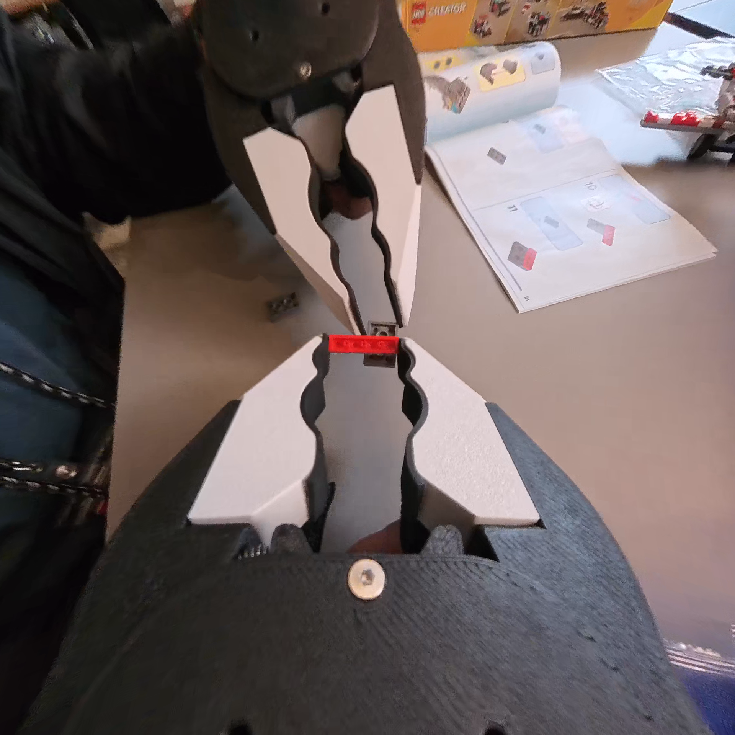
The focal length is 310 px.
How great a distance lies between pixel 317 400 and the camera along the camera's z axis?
0.352ft

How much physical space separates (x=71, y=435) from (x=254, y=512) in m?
0.233

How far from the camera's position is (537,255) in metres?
0.209

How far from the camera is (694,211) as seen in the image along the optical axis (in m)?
0.209

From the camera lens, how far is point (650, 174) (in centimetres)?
22.9

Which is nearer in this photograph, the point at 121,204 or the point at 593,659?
the point at 593,659

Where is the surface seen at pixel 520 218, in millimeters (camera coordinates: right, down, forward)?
(112, -109, 226)

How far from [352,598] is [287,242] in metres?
0.138

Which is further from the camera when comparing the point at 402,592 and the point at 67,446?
the point at 67,446

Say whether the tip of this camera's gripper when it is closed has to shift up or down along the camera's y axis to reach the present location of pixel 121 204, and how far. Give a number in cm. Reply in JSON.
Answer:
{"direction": "up", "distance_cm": 13.1}

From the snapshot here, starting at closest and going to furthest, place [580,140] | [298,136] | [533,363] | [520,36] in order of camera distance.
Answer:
[298,136] < [533,363] < [580,140] < [520,36]

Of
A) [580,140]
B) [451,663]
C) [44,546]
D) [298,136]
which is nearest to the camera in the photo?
[451,663]

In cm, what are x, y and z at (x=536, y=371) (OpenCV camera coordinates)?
(9.5, 0.2, 17.3)

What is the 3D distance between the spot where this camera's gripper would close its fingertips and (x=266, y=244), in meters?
0.154

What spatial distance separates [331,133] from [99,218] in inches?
10.59

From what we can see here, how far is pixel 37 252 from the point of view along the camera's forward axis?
8.92 inches

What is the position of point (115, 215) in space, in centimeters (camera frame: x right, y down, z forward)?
(-23.4, -14.1, 28.6)

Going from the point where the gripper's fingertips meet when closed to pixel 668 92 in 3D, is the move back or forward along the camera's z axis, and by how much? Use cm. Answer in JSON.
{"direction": "forward", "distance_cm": 10.7}

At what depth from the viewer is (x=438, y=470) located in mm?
74

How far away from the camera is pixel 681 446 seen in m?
0.147

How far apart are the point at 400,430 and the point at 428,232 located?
154 millimetres

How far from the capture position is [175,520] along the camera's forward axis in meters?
0.062

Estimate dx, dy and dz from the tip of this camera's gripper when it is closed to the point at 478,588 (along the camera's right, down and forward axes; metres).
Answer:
(0.019, 0.050, -0.103)

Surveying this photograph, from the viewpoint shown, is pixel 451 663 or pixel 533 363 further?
pixel 533 363

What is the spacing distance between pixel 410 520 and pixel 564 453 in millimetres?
83

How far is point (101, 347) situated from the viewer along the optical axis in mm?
256

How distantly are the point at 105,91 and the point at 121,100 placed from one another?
0.041ft
